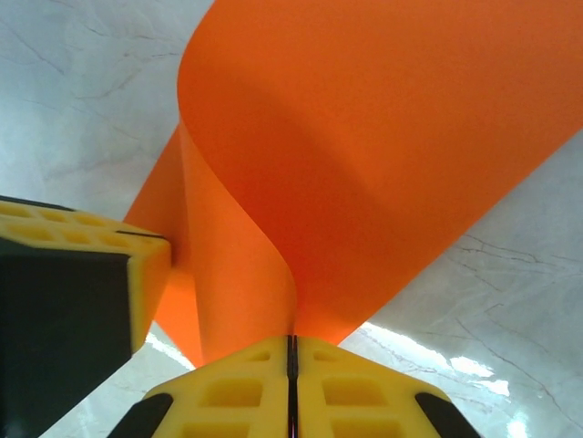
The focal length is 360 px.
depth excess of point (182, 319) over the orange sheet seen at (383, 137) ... 4.7cm
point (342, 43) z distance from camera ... 10.3cm
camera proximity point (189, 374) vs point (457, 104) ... point (189, 374)
